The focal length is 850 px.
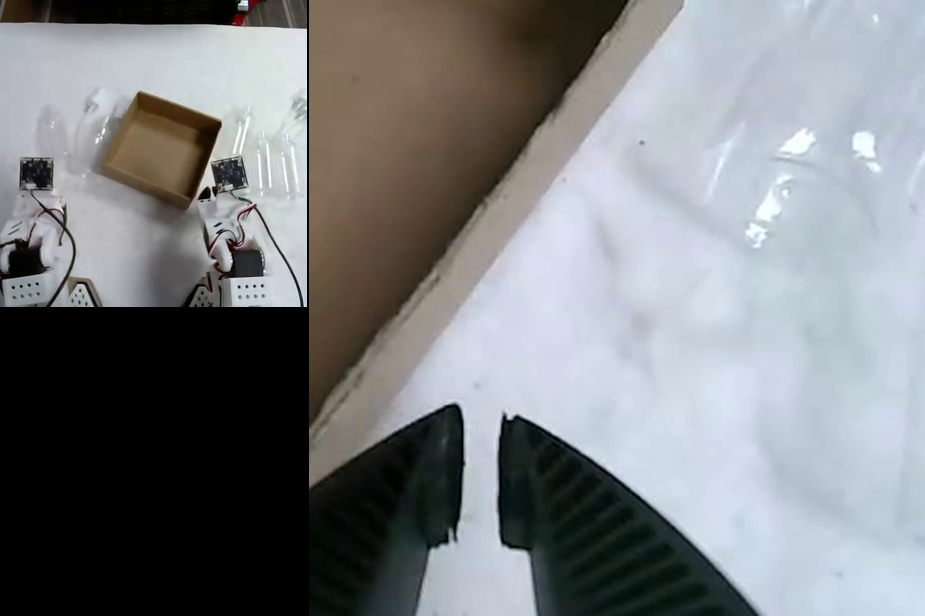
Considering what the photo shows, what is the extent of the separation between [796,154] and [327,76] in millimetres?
108

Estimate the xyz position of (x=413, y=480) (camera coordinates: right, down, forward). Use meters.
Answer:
(-0.028, 0.024, 0.116)

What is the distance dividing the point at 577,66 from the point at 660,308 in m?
0.06

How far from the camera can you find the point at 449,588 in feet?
0.51

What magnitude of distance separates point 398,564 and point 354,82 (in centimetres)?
12.2

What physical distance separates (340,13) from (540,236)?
0.07 meters

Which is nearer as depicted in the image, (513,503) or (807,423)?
(513,503)

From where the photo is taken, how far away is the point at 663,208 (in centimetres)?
19.2

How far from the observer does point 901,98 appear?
215 mm

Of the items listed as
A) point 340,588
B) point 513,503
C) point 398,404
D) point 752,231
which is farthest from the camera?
point 752,231

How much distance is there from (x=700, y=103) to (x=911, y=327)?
0.07 metres

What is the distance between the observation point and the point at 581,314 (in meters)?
0.18

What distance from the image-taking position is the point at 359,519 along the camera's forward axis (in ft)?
0.35

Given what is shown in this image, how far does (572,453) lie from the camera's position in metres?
0.12

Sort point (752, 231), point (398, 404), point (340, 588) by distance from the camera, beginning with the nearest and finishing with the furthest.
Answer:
point (340, 588), point (398, 404), point (752, 231)

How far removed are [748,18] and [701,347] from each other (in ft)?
0.28

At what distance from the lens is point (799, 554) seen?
0.558ft

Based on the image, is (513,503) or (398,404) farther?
(398,404)

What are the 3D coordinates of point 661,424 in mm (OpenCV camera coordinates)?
(9, 24, 174)

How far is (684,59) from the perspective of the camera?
0.21m

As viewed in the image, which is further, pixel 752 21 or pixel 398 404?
pixel 752 21

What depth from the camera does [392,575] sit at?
100mm

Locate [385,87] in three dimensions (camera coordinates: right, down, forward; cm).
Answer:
(-5.2, -5.0, 18.9)
